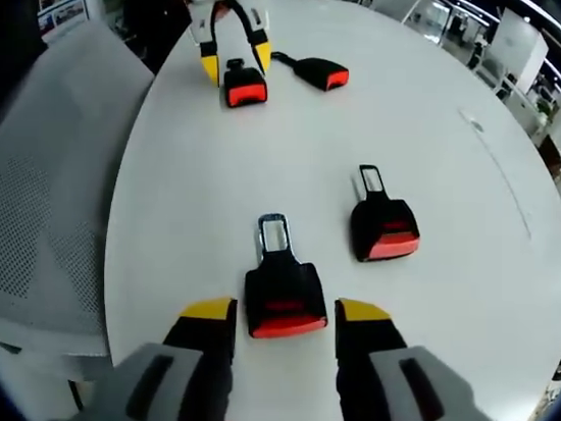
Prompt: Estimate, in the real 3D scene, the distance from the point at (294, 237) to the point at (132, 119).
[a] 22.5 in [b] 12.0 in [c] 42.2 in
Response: b

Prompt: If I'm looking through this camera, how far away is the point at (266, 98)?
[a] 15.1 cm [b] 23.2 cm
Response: b

